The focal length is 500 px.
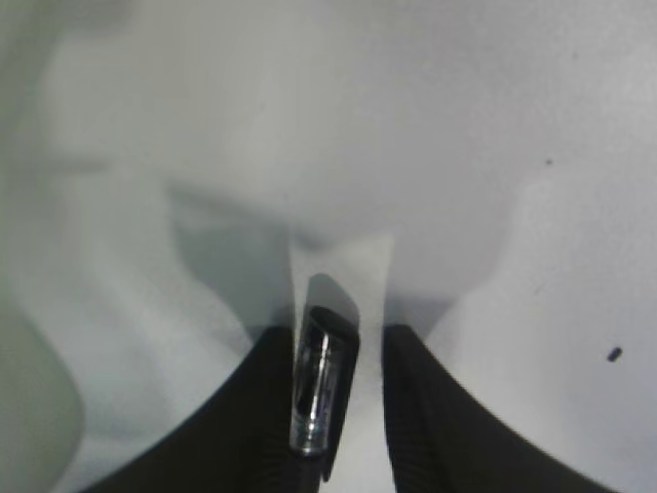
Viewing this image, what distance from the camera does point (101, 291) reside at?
0.380ft

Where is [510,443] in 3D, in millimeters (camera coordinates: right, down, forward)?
(26, 30, 73)

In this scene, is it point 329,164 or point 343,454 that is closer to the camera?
point 329,164

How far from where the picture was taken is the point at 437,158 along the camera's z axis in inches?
4.10

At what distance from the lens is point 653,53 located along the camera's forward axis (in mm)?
96

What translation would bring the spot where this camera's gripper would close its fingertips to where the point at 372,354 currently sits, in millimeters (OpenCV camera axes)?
(8, -2, 1)

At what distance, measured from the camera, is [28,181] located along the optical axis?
0.106 metres

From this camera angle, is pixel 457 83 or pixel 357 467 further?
pixel 357 467

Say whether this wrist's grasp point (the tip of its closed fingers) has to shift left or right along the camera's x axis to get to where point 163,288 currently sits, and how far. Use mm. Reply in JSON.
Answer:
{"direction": "left", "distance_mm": 40}

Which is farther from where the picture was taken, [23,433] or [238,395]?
[23,433]

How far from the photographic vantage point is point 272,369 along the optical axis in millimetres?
95

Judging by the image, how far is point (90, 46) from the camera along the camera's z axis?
0.096 metres

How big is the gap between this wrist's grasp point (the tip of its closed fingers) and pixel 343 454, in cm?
3.0

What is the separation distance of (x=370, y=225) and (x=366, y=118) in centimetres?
2.3

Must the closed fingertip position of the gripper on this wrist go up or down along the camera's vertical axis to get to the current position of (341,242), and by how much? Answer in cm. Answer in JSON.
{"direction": "up", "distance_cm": 2.9}

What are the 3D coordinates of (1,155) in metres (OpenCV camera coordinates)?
(-0.067, -0.015, 0.104)

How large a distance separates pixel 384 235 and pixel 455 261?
17 millimetres

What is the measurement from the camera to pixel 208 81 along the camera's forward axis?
9.9 centimetres

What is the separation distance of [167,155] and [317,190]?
32 millimetres

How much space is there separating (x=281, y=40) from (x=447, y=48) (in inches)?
1.23

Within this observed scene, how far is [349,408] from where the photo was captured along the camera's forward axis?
0.128 meters

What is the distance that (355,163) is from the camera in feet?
0.343

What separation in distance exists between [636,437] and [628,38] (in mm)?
98

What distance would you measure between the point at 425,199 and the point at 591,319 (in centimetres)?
5.0

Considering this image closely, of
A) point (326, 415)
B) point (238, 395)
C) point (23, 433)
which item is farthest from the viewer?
point (23, 433)

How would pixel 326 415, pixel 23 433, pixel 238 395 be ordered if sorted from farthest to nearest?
pixel 23 433 → pixel 326 415 → pixel 238 395

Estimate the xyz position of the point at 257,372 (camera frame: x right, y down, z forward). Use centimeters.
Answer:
(-1.3, 2.7, 9.4)
